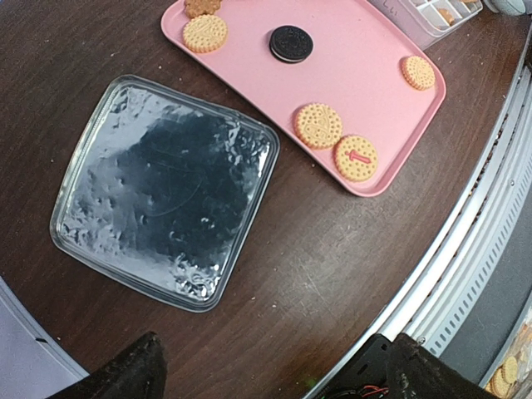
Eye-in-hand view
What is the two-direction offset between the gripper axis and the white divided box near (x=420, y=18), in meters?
Right by 0.172 m, up by 0.190 m
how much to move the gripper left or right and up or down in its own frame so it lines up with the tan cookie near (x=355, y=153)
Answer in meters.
Right by 0.079 m, up by 0.025 m
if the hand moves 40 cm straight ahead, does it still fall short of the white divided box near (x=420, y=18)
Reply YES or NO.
NO
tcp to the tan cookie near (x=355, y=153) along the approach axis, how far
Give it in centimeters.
20.7 cm
